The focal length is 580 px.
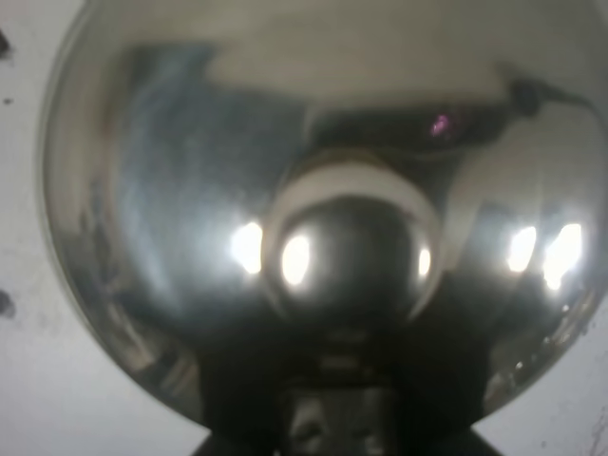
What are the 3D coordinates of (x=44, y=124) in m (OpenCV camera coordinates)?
(-0.073, -0.029, 0.163)

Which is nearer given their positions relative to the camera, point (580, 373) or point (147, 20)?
point (147, 20)

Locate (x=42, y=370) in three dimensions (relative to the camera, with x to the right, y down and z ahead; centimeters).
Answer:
(-8.1, 4.4, 18.0)

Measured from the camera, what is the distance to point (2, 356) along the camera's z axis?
0.583 ft

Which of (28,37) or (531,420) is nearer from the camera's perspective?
(28,37)

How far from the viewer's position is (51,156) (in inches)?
6.44

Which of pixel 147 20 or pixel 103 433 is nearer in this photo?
pixel 147 20

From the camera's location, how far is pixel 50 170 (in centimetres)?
16.4

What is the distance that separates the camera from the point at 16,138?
6.47 inches

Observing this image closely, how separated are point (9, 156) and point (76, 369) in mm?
67

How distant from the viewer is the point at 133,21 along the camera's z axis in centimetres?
15.5

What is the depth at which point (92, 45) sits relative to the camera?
0.157m

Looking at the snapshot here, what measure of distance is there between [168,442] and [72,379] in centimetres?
3.6

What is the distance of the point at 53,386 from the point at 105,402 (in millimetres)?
17

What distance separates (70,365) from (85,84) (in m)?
0.085

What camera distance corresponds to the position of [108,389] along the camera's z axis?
0.182 m

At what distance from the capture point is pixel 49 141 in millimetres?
163

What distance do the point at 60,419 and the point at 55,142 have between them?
0.286 feet

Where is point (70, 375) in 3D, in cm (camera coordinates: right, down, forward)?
(-7.3, 4.5, 18.1)

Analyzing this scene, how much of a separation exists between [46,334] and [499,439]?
14.8 cm

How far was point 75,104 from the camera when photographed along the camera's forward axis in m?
0.160
